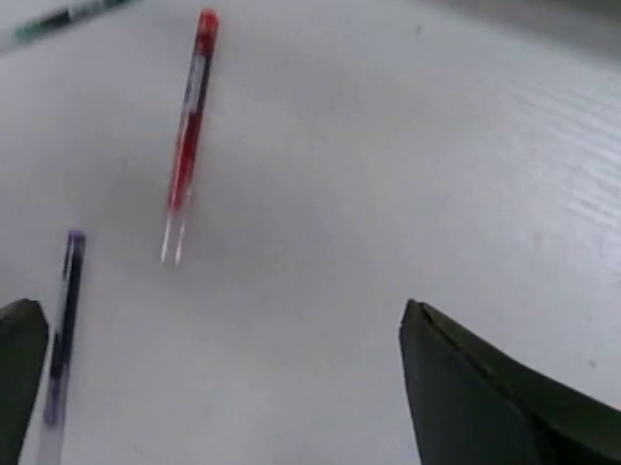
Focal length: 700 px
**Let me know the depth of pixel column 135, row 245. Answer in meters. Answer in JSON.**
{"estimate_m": 0.39}

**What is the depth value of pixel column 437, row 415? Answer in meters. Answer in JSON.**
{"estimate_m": 0.13}

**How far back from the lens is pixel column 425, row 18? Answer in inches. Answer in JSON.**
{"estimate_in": 13}

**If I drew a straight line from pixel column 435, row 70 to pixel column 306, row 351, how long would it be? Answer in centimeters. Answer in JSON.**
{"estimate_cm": 14}

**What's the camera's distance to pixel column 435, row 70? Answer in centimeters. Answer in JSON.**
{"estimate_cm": 32}

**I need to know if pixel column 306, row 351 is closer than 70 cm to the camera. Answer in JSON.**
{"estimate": true}

